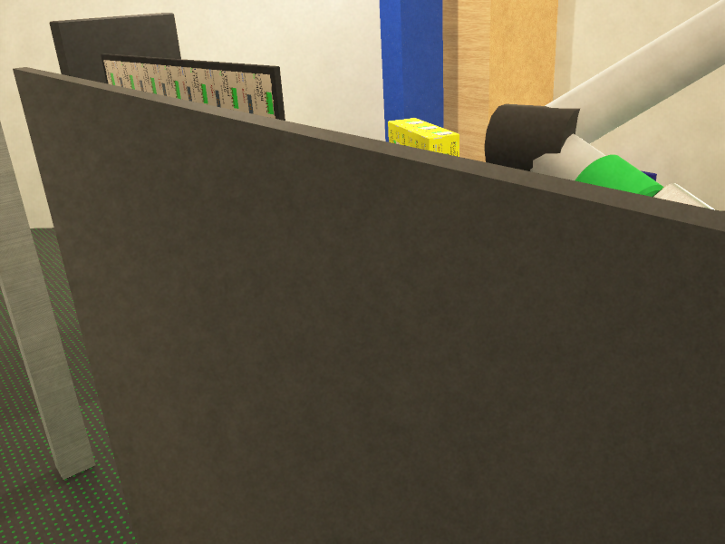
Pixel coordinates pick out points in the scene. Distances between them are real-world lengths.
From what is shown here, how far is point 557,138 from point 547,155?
16mm

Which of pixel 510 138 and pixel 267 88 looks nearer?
pixel 510 138

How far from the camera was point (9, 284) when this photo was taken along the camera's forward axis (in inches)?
64.20

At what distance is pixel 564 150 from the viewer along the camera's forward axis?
545 mm

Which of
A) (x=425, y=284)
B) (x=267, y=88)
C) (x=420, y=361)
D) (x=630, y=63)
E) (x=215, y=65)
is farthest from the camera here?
(x=215, y=65)

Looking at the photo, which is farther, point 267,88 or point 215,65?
point 215,65

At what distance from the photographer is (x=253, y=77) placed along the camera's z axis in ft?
2.522

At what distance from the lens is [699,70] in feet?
1.825

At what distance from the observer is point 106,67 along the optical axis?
1.085 meters

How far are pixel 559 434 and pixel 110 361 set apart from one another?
931 millimetres

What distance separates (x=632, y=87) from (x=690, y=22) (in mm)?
76

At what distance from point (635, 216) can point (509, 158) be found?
0.341m

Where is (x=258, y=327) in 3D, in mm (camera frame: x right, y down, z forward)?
(-89, 48, 560)

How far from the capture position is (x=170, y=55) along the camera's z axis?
2.013 metres

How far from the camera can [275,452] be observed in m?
0.615

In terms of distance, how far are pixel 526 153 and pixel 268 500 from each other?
0.423 metres

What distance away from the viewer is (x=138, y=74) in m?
1.002

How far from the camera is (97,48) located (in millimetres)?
1878

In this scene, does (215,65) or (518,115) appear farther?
(215,65)

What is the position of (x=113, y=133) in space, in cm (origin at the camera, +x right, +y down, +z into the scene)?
(-27.4, -15.2, 72.0)

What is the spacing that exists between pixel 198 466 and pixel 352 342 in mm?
495

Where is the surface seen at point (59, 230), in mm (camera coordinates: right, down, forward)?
(-512, -70, 1105)

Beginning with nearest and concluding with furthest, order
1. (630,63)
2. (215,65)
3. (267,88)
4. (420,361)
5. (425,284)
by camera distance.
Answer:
(425,284)
(420,361)
(630,63)
(267,88)
(215,65)
